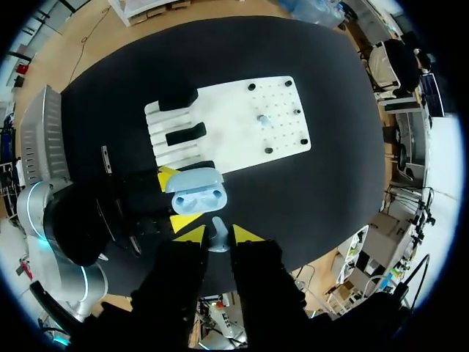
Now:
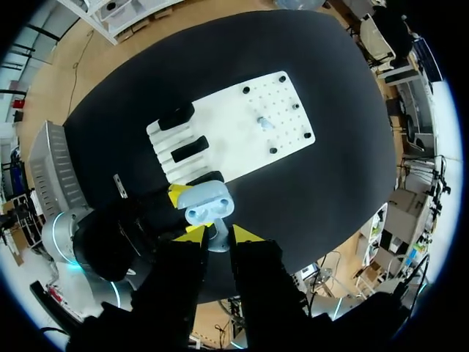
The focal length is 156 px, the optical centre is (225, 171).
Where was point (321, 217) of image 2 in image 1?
[306, 225]
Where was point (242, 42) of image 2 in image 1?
[256, 42]
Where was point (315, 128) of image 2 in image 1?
[312, 136]
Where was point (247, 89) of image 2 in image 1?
[253, 86]
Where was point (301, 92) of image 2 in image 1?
[304, 99]
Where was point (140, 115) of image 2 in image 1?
[140, 93]
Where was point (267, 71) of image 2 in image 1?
[274, 73]
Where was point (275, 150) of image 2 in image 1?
[270, 150]
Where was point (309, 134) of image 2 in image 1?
[306, 141]
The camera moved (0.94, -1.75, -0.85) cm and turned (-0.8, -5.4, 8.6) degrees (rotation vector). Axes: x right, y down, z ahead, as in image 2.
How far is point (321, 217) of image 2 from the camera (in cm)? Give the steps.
Same point in image 1: (306, 225)
Lens distortion: too large to triangulate
Estimated depth ≈ 30.7 cm
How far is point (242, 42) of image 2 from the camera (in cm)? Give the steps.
Same point in image 1: (256, 42)
Lens distortion: too large to triangulate
Estimated depth ≈ 24.0 cm
